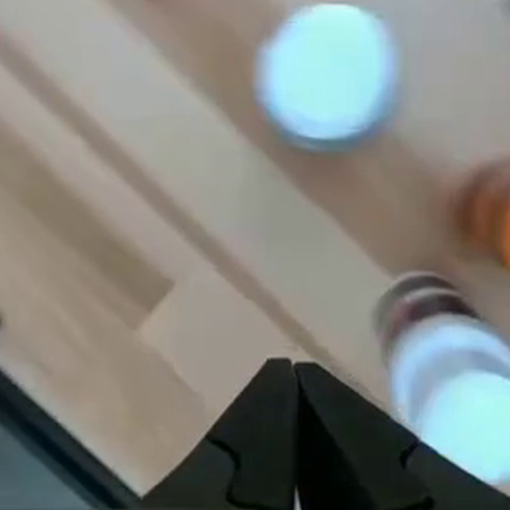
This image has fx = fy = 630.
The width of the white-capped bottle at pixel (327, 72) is three centimetres.
